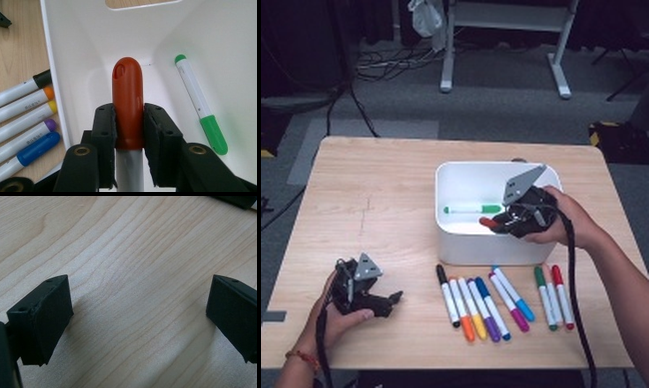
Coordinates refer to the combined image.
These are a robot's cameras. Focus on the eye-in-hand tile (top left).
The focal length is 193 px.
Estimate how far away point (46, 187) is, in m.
0.062
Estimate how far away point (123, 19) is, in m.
0.188
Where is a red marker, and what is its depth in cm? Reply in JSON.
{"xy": [127, 103], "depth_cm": 9.9}
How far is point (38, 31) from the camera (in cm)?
26.2
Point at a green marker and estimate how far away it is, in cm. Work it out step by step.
Location: (200, 103)
Endpoints: (178, 55), (223, 155)
Apparent size = sqrt((223 - 178)^2 + (155 - 55)^2) = 110 px
True size ≈ 13.2 cm
Distance from the camera = focal length * true size / apparent size = 193 * 13.2 / 110 = 23.2 cm
